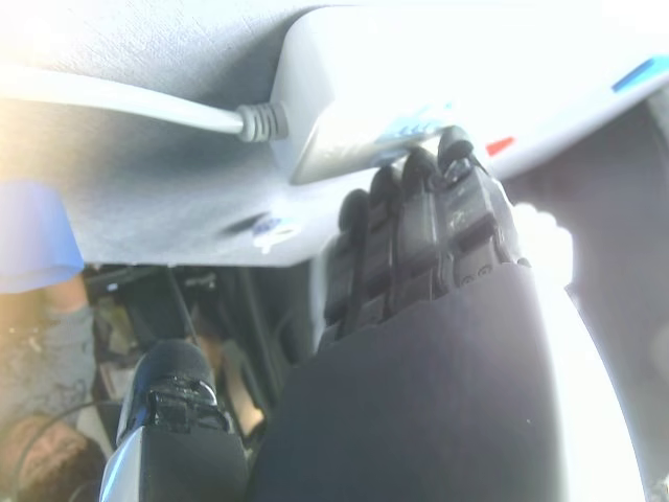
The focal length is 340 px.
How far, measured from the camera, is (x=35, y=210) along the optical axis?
0.124 meters

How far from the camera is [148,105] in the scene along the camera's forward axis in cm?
9.4

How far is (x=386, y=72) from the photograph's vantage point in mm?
102

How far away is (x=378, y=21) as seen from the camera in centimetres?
10.6

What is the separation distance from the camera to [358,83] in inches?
3.86

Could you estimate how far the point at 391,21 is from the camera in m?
0.108

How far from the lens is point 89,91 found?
8.2 cm

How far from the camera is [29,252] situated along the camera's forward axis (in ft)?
0.393
